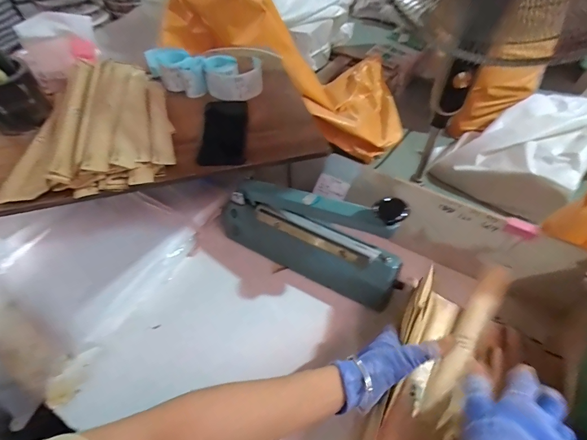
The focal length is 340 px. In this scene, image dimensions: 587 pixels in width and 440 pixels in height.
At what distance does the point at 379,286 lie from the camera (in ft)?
1.755

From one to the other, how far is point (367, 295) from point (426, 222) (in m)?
0.156

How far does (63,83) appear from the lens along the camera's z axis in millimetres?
697

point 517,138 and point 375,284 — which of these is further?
point 517,138

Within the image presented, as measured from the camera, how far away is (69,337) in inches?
19.71

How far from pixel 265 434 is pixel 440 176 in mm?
1310

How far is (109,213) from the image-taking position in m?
0.601

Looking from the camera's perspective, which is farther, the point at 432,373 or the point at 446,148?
the point at 446,148

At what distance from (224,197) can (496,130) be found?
1197mm

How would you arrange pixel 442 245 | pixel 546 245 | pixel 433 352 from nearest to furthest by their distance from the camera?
pixel 433 352, pixel 546 245, pixel 442 245

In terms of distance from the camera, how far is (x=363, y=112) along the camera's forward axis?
4.916 ft

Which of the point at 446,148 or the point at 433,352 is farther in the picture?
the point at 446,148

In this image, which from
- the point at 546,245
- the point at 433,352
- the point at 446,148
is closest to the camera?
the point at 433,352

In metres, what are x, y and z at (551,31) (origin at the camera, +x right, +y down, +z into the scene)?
(0.399, -0.292, 0.533)

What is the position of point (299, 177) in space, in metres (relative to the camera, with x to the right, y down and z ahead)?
(0.012, -0.081, 0.657)

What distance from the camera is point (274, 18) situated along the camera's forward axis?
49.31 inches

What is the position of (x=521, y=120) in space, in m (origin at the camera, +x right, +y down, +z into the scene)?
(0.883, -0.385, 1.335)

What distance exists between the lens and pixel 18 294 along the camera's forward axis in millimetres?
553

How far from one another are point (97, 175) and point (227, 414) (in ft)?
1.221

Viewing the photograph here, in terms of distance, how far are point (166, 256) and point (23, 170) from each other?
0.261 m

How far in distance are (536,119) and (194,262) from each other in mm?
1399

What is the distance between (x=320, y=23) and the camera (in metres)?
1.692

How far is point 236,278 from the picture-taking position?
58.6cm
